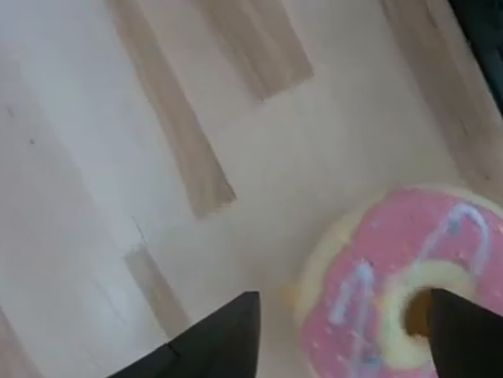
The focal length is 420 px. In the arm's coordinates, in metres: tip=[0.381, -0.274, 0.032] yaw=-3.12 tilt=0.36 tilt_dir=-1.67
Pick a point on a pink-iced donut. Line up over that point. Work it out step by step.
Pink-iced donut: at (430, 320)
Spot straight below the gripper: (344, 302)
Error right in the picture ≈ 0.020 m
Error up in the picture ≈ -0.002 m
Picture right, in the arm's axes = (cos(yaw), sin(yaw)) = (cos(-3.12), sin(-3.12)) = (-1.000, -0.022)
Picture up, in the arm's axes = (-sin(yaw), cos(yaw)) = (0.022, -1.000)
Move = error right · picture right + error up · picture up = 0.020 · (-1.000, -0.022) + (-0.002) · (0.022, -1.000) = (-0.020, 0.002) m
New position = tip + move = (0.381, -0.274) + (-0.020, 0.002) = (0.361, -0.272) m
Length of the move = √((-0.020)² + 0.002²) = 0.02010 m
Already lined up (within 0.02 m)? 0.02010 ≥ 0.02, so no
